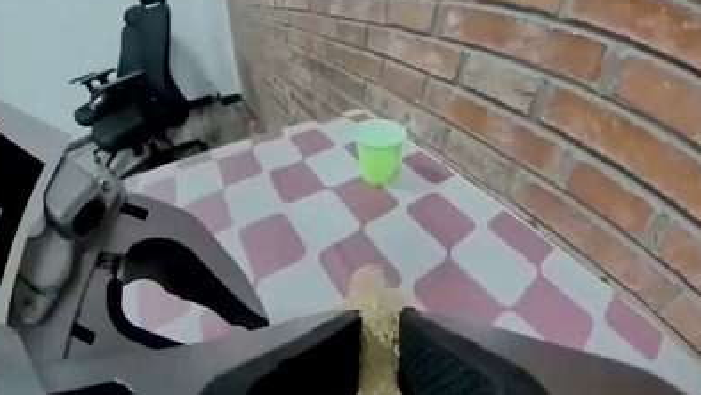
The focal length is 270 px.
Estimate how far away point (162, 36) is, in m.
1.138
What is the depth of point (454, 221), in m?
0.350
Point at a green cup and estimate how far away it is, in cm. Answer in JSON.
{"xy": [379, 141], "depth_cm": 35.5}
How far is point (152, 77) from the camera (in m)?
1.248
